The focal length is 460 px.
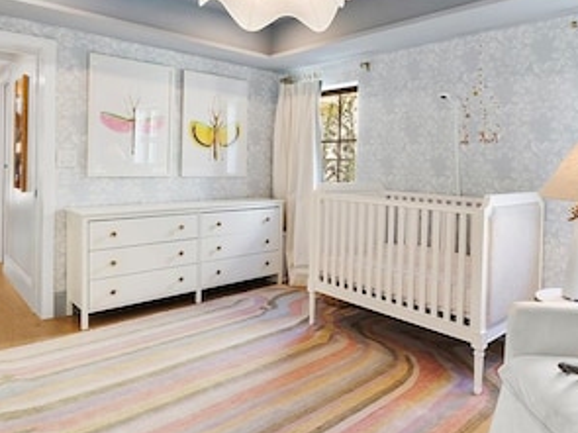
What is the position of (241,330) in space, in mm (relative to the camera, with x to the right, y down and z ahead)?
(-248, 708, 3182)

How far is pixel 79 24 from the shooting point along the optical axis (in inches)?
133

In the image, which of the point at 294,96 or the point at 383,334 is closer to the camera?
the point at 383,334

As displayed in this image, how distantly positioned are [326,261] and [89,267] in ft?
5.09

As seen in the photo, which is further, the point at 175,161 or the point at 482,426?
the point at 175,161

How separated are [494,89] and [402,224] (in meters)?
1.13

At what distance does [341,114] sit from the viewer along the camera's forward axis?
412 centimetres

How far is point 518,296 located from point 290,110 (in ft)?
8.62

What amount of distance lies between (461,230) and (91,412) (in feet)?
6.14

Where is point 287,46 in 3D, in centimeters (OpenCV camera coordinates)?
(2, -143, 380)

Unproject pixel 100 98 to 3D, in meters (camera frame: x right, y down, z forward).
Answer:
(-1.31, -0.89, 3.64)

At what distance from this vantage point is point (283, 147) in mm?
4393

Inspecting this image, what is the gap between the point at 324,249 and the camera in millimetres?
3154

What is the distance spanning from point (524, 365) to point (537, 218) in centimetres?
129

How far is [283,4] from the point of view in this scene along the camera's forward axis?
1897 mm

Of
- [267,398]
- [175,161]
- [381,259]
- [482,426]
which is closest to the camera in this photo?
[482,426]

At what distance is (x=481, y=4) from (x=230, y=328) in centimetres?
253

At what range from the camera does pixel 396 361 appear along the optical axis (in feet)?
8.49

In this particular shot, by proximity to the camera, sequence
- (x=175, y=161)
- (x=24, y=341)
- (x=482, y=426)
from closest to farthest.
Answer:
(x=482, y=426)
(x=24, y=341)
(x=175, y=161)

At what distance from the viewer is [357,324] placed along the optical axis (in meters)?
3.19

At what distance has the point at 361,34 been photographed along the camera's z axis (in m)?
3.13

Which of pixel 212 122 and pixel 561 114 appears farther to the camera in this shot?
pixel 212 122

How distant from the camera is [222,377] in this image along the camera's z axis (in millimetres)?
2547
